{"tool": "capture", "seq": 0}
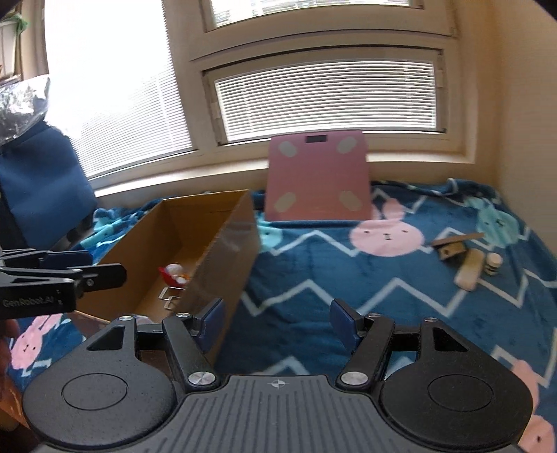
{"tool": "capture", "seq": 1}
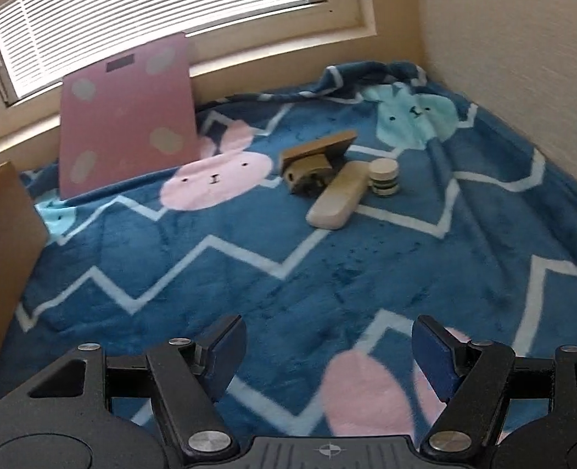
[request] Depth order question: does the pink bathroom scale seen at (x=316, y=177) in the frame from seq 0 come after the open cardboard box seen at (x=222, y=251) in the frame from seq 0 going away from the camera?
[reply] yes
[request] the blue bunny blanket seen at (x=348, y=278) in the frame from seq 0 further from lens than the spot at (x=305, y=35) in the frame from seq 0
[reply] no
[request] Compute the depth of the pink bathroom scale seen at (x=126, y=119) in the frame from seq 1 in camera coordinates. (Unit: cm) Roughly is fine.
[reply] 62cm
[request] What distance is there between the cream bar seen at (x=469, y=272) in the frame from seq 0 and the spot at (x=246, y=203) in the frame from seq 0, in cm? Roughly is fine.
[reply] 42cm
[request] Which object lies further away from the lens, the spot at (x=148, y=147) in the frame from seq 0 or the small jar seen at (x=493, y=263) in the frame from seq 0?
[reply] the spot at (x=148, y=147) in the frame from seq 0
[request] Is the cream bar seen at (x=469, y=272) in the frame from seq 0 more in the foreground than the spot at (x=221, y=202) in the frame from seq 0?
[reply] yes
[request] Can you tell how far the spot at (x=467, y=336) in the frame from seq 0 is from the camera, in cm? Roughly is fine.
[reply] 28cm
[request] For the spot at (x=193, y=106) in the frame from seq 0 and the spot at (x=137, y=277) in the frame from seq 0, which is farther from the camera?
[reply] the spot at (x=193, y=106) in the frame from seq 0
